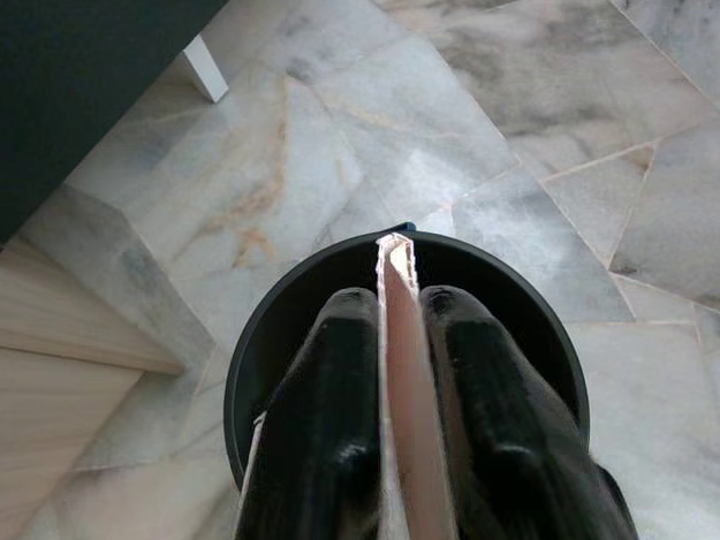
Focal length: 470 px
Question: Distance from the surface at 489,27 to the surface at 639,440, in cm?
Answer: The segment joining the surface at 639,440 and the surface at 489,27 has a length of 70.1 cm.

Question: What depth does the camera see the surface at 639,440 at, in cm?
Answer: By my estimate, the surface at 639,440 is 58.3 cm from the camera.

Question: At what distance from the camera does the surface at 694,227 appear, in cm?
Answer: The camera is separated from the surface at 694,227 by 67.8 cm.

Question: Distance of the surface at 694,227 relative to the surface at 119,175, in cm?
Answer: In the real scene, the surface at 119,175 and the surface at 694,227 are separated by 91.6 cm, point to point.

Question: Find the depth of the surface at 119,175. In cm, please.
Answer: The photo places the surface at 119,175 at a depth of 79.4 cm.

